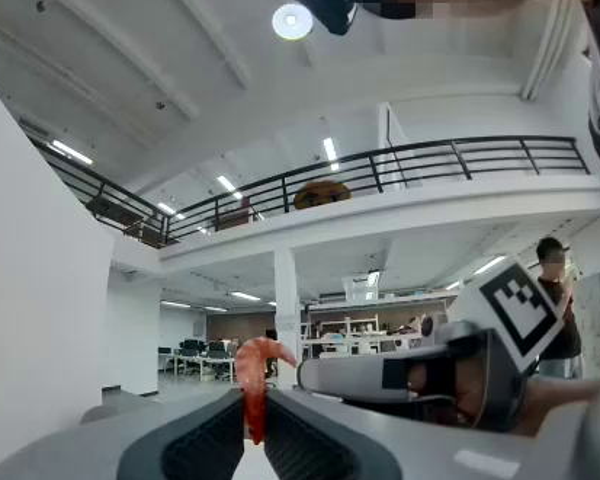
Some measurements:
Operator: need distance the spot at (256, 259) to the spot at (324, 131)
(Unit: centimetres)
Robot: ~430.2 centimetres
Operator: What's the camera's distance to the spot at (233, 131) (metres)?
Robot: ~4.433 metres
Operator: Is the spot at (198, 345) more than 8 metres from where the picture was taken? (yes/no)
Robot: No
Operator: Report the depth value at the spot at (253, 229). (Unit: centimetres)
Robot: ~301.4 centimetres
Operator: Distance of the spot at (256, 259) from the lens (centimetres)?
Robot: ~320.8 centimetres
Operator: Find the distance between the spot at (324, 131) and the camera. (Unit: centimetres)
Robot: ~580.2 centimetres
